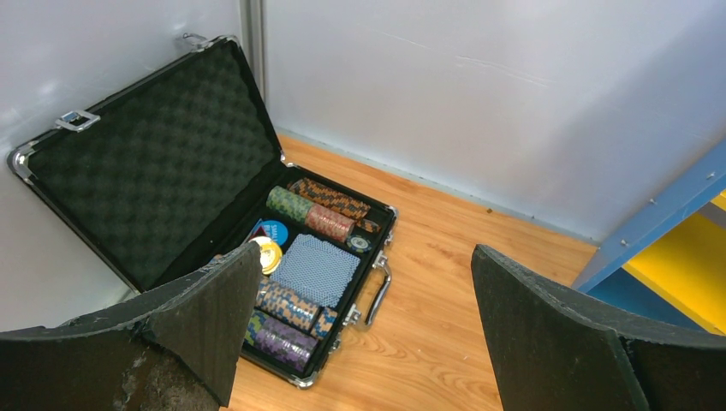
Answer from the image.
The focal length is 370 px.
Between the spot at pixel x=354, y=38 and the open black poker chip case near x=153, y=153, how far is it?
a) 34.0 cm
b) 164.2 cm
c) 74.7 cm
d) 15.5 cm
a
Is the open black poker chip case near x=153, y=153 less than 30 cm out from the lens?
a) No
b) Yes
a
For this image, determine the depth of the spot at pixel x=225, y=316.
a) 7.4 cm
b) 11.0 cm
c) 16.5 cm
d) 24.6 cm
b
